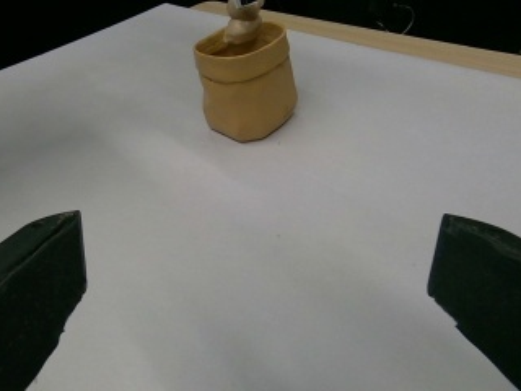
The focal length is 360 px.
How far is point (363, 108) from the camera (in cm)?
31.9
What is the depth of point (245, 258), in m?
0.223
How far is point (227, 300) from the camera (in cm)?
20.3
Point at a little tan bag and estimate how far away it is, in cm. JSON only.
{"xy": [246, 72], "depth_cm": 26.2}
